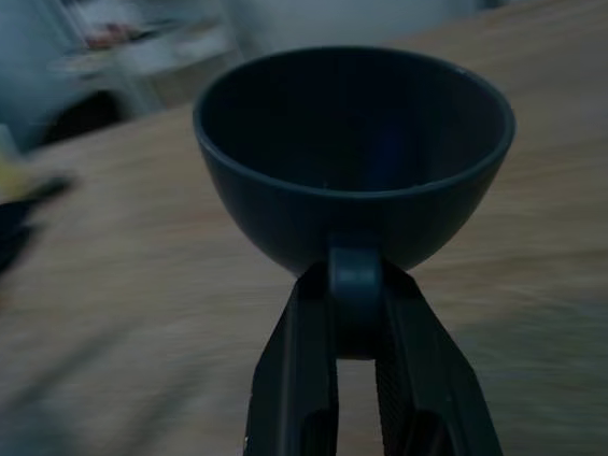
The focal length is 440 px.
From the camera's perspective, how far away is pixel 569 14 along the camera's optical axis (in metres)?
0.448

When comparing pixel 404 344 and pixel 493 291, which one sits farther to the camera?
pixel 493 291

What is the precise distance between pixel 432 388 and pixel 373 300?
0.075 feet

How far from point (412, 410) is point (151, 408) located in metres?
0.181

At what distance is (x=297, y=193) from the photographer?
0.298ft

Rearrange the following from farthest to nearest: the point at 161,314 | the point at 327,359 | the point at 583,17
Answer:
the point at 583,17 → the point at 161,314 → the point at 327,359

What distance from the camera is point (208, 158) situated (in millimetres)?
107

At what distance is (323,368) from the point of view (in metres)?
0.069

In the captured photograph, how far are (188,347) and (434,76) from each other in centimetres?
18.2

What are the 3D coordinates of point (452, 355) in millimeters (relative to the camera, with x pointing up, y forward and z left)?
(-21, 72, -25)

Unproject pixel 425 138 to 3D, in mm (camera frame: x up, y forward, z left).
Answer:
(31, 149, -42)

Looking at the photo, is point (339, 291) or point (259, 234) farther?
point (259, 234)

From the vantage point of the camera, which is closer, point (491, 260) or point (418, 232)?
point (418, 232)

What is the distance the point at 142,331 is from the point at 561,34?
44.9cm

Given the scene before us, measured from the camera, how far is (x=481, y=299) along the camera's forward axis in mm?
187

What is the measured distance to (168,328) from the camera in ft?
0.847

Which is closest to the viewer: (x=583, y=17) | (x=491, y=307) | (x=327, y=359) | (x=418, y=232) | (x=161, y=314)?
(x=327, y=359)

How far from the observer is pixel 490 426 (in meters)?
0.063

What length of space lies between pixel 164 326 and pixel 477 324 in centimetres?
17.7

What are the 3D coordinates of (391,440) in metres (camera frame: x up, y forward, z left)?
(-0.036, 0.074, -0.015)

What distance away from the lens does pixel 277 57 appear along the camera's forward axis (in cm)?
14.3

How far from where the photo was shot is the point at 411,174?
0.158 metres

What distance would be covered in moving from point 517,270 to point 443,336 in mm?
137
